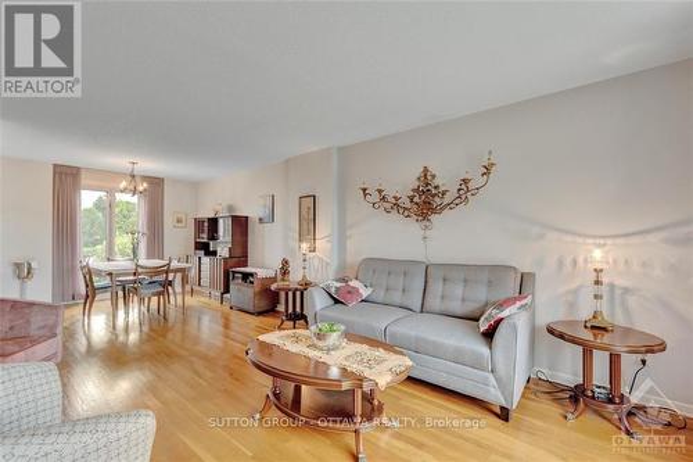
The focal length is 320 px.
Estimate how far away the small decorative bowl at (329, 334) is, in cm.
209.6
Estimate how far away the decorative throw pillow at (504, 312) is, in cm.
228.8
